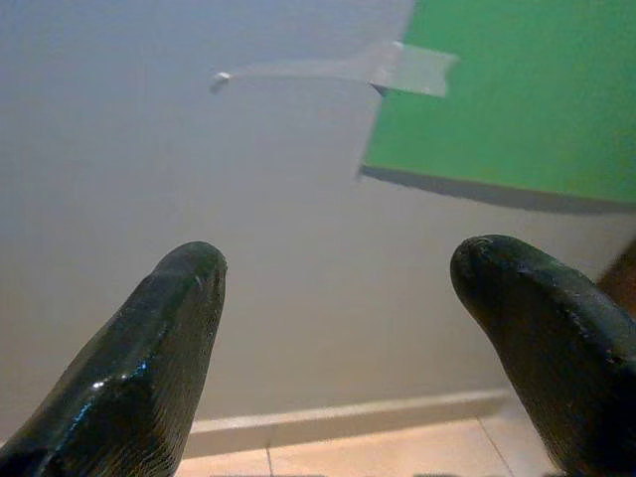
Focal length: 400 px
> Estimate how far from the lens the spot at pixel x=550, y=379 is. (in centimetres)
7.0
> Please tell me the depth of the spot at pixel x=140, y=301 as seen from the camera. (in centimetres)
7.0
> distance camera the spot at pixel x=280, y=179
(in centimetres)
46.7
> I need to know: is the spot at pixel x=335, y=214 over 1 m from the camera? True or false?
false
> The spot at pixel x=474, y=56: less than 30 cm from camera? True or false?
false
